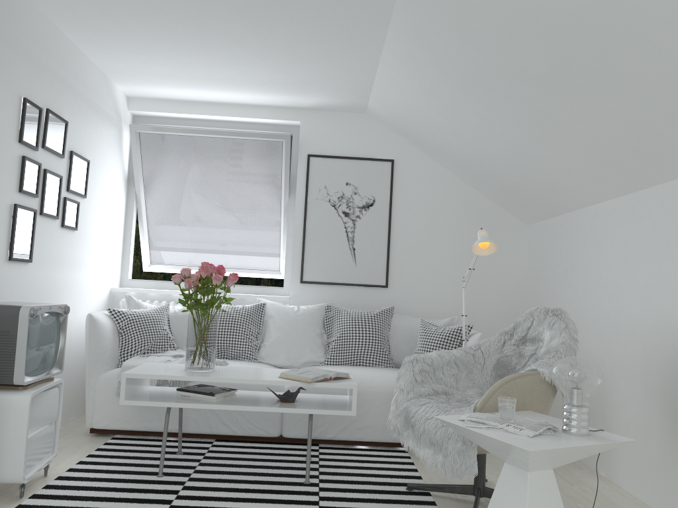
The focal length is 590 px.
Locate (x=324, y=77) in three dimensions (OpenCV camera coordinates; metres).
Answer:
(-0.10, -1.25, 4.14)

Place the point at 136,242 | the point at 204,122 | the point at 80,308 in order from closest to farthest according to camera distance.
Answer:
the point at 80,308 < the point at 204,122 < the point at 136,242

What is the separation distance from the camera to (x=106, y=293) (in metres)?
4.61

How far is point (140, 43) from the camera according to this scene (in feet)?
12.2

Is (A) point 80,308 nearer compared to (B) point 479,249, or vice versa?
(B) point 479,249

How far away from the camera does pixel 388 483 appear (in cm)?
305

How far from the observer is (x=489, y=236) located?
4.90 meters

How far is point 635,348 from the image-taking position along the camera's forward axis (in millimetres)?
3146

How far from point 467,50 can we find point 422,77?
627mm

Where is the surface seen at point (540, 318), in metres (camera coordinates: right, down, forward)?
(1.06, 0.34, 3.07)

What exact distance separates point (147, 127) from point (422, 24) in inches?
102

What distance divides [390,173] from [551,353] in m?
2.47

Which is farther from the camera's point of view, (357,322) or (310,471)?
(357,322)

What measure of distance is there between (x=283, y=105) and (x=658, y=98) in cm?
305

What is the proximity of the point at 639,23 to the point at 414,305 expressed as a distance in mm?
3041

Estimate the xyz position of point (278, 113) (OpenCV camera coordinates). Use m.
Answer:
(-0.51, -1.17, 4.90)

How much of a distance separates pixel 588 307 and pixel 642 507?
1218 mm

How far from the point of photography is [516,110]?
325cm

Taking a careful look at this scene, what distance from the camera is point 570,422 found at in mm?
2117

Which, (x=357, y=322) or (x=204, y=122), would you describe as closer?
(x=357, y=322)

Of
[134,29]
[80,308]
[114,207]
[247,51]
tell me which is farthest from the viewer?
[114,207]

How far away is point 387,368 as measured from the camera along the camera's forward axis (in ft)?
13.6

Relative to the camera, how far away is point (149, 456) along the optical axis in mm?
3304
